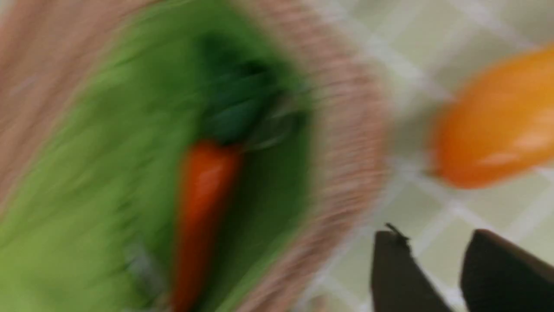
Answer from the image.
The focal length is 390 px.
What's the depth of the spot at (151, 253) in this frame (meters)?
Around 0.291 m.
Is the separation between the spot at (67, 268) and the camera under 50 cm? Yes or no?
yes
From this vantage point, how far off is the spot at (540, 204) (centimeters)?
Its depth is about 23.9 cm.
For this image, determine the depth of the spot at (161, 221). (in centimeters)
Close to 28.5 cm.
